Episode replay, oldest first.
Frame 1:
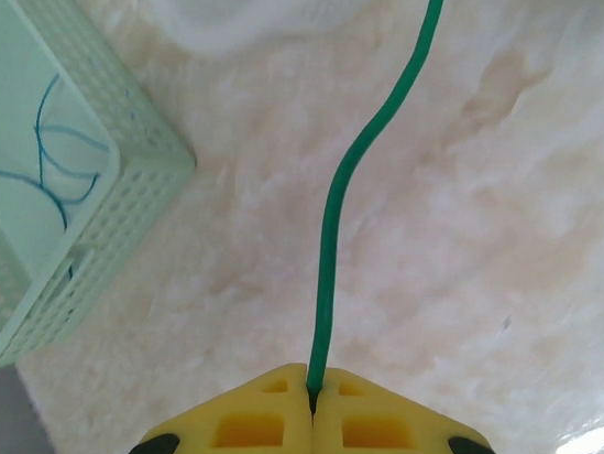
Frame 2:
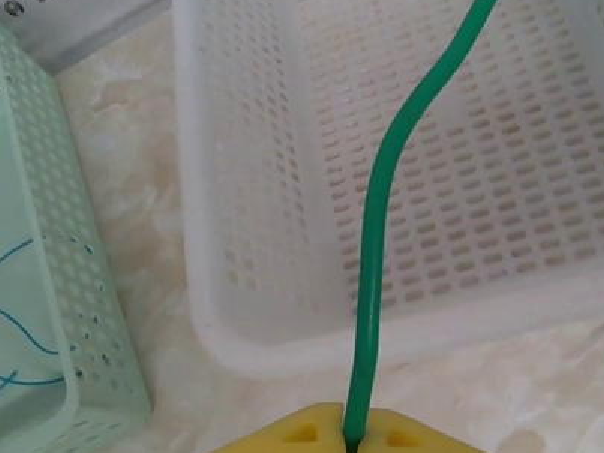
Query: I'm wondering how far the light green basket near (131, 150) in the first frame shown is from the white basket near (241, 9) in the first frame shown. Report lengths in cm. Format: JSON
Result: {"result_cm": 12.7}
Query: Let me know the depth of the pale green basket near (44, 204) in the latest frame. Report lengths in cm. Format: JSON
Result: {"result_cm": 36.4}
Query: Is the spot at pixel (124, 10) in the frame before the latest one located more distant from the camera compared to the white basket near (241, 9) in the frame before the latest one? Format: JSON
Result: {"result": true}
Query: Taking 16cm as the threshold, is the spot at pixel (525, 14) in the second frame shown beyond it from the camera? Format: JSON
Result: {"result": true}
